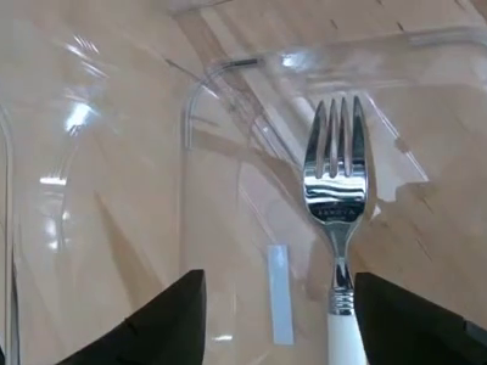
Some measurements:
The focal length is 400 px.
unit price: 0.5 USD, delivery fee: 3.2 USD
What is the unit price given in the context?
0.5 USD

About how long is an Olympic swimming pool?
50 metres

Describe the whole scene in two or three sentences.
A metal fork with a white handle lies in a clear plastic container on a light brown surface, with another clear, shiny item to the left. Two dark gripper fingers reach in from the bottom edge, on either side of the fork's handle.

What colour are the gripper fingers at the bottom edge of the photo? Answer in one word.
Black

How far from the tips of my gripper is the white-handled fork seen at (341, 260) in cm? A rough figure will do. Answer in JSON.
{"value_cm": 5}

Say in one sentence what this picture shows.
The picture shows a gripper reaching towards a white-handled fork in a clear plastic container.

